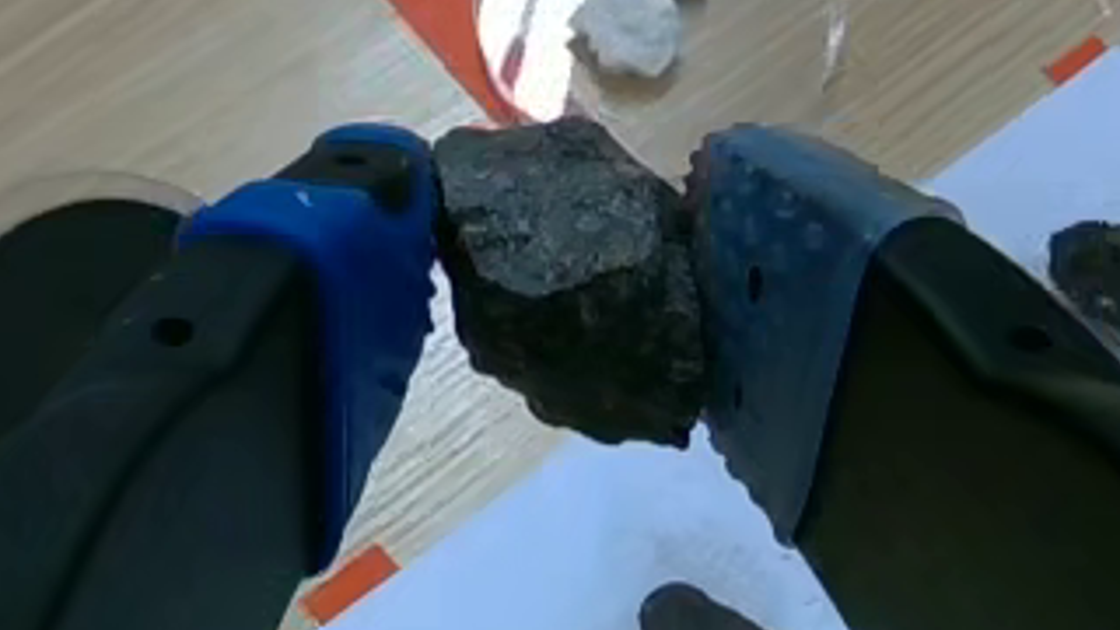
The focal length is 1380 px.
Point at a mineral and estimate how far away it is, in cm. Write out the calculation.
Pixel: (561, 243)
Edges: (554, 121), (585, 435)
Apparent size = √((585 - 554)² + (435 - 121)²) = 316 px
True size ≈ 3.6 cm
Distance from the camera = focal length × true size / apparent size = 1380 × 3.6 / 316 = 15.7 cm
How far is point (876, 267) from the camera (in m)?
0.114
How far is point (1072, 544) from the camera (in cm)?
9.0
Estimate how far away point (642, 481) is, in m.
0.296
